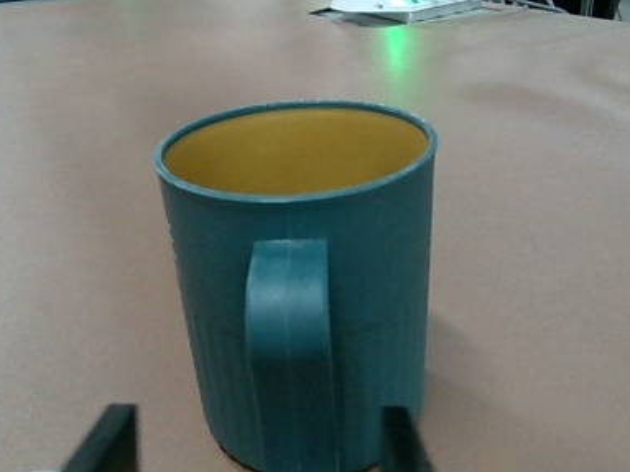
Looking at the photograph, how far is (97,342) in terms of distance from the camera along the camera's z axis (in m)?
0.262

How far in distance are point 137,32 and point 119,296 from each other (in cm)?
75.6

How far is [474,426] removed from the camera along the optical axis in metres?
0.213

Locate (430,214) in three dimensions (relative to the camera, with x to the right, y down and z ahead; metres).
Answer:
(0.032, -0.006, 0.180)

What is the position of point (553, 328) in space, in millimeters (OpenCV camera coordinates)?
(94, 36, 257)

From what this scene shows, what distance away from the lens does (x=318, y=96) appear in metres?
0.573

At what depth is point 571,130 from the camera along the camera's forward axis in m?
0.458

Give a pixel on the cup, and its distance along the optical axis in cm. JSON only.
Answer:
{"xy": [301, 283], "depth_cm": 14.3}

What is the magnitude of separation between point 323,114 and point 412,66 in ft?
1.534

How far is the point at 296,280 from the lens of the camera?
14.4 centimetres

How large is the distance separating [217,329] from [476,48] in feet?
2.057

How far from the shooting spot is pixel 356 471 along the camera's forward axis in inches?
7.67

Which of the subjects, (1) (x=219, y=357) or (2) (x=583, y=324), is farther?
(2) (x=583, y=324)

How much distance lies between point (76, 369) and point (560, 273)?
21.0 cm

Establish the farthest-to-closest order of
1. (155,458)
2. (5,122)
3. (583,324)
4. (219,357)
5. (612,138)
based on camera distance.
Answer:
(5,122), (612,138), (583,324), (155,458), (219,357)

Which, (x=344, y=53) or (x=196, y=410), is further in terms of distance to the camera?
(x=344, y=53)

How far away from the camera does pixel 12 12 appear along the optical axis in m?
1.255

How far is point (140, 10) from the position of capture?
1.141 metres
